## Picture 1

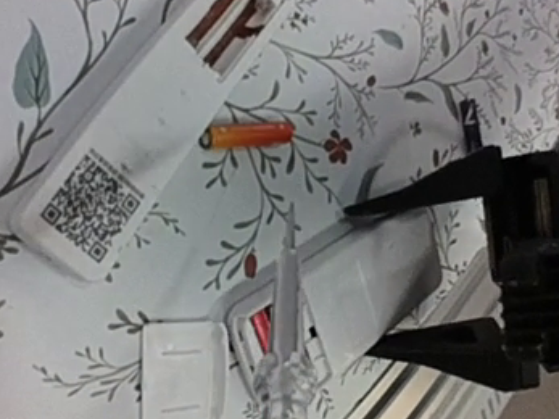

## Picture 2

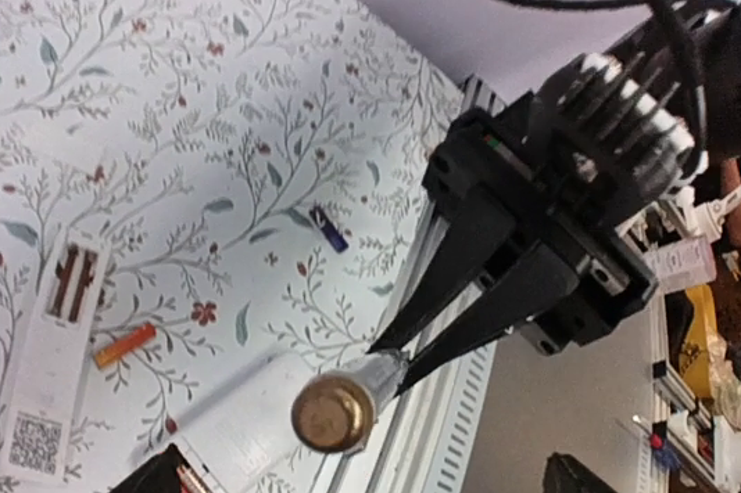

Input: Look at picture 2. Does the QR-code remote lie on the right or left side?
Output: left
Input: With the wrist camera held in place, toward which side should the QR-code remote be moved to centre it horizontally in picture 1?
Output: right
